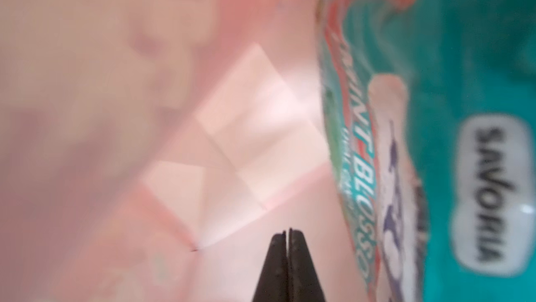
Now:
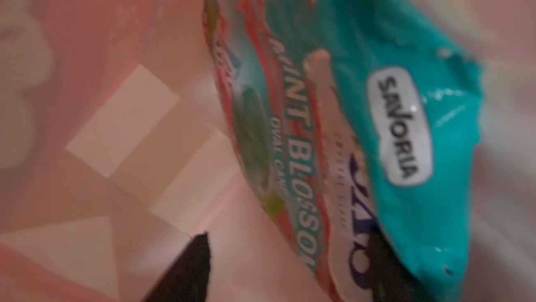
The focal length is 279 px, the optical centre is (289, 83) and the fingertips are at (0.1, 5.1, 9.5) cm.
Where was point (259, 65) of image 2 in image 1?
[335, 72]
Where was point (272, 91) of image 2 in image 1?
[344, 102]
